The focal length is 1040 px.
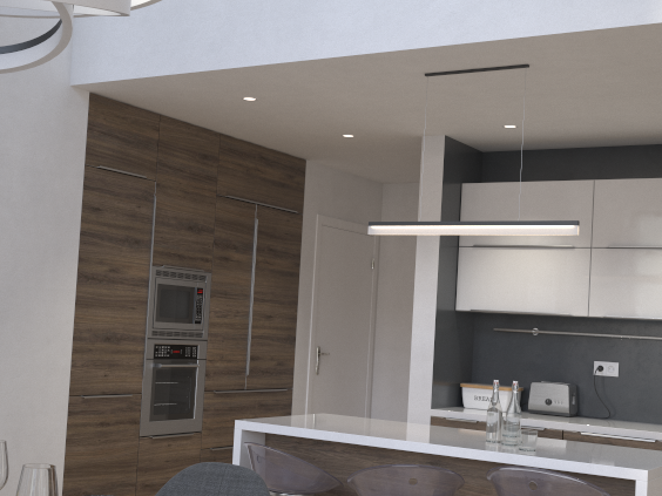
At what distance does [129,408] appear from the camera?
5.90 m

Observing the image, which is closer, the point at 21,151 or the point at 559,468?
the point at 559,468

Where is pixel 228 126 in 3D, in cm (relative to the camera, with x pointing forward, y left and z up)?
(640, 63, 75)

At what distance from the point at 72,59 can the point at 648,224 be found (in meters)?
3.31

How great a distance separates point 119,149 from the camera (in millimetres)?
5814

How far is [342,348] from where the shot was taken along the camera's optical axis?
26.3ft

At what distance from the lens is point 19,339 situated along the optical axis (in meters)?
5.18

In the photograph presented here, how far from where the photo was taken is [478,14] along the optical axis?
14.2ft

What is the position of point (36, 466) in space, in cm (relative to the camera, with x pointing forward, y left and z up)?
(203, 58, -43)

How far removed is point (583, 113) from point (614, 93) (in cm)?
47

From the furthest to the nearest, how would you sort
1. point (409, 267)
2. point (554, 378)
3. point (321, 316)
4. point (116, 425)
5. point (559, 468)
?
point (409, 267) > point (321, 316) > point (554, 378) > point (116, 425) > point (559, 468)

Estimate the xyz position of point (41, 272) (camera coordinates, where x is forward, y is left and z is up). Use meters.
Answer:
(5.31, 1.49, -0.13)

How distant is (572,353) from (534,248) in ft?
2.34

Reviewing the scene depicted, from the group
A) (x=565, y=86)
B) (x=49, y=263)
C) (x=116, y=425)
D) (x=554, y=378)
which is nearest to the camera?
(x=565, y=86)

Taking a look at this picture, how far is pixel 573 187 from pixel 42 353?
318 cm

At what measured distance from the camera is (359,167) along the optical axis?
7755 mm

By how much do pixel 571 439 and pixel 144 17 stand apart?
3214 millimetres

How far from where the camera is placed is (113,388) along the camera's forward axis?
5784 mm

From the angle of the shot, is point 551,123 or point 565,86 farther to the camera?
point 551,123

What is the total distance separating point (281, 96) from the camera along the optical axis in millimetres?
5506

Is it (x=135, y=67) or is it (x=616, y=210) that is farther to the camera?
(x=616, y=210)

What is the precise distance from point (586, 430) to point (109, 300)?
2.72 m

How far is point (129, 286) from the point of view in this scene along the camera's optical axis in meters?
5.90
